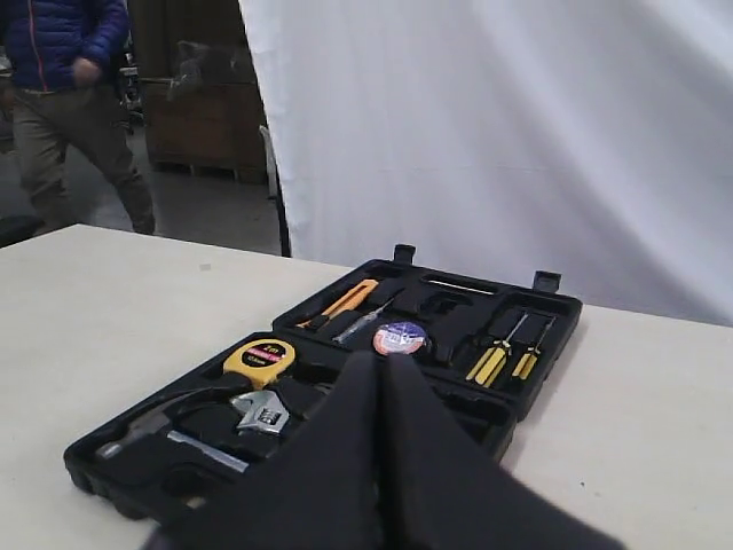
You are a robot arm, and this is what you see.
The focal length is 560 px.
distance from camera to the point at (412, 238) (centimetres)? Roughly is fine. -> About 129 cm.
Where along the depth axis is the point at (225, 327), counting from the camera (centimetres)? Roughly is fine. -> About 63 cm.
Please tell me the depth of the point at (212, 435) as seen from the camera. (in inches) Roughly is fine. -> About 16 in.
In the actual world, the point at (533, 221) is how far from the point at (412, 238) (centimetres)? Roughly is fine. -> About 29 cm.
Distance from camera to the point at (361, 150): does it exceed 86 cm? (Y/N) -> Y.
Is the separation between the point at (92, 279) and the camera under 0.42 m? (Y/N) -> N.
